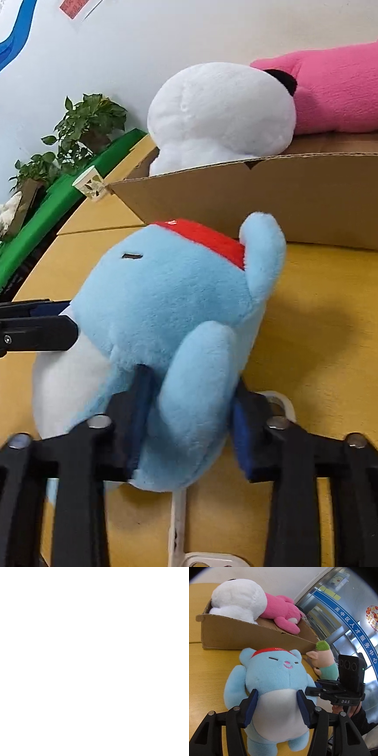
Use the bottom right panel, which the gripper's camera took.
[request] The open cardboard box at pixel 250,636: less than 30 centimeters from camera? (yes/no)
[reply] yes
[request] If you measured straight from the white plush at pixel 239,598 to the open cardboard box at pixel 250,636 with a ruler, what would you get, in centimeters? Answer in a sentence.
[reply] Measured point to point, the white plush at pixel 239,598 and the open cardboard box at pixel 250,636 are 8.8 centimeters apart.
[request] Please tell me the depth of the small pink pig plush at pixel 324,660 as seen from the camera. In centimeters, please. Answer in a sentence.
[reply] The distance from the camera to the small pink pig plush at pixel 324,660 is 31.1 centimeters.
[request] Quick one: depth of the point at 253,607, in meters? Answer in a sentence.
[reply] The point at 253,607 lies at roughly 0.163 meters from the camera.
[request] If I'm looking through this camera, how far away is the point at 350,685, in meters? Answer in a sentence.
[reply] The point at 350,685 lies at roughly 0.158 meters from the camera.
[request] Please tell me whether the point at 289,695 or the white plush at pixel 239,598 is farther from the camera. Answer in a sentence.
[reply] Of the point at 289,695 and the white plush at pixel 239,598, the one sitting further away is the white plush at pixel 239,598.
